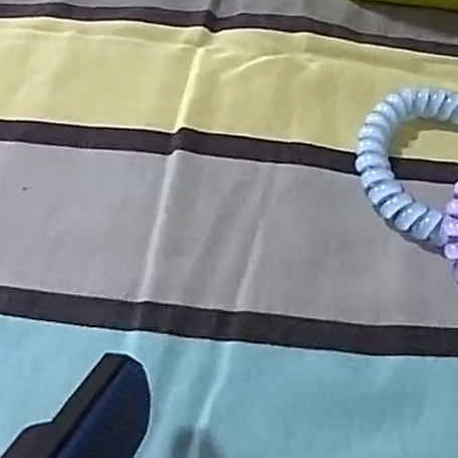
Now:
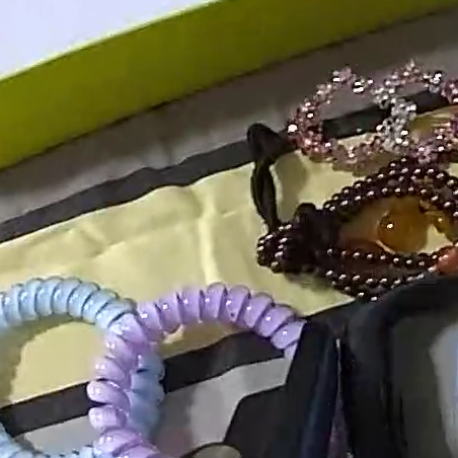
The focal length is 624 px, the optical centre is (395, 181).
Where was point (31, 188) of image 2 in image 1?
[429, 27]
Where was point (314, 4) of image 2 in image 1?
out of view
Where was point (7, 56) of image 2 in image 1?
out of view
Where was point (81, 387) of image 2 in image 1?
out of view
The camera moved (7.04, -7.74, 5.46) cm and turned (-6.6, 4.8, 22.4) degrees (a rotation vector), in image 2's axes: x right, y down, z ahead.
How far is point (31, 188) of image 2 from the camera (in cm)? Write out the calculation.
Match in image 1: (429, 27)
Lens distortion: too large to triangulate
Depth by eye ≈ 15.2 cm
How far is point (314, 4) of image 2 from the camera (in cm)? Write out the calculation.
Match in image 1: out of view, so can't triangulate
Depth by eye ≈ 16.4 cm
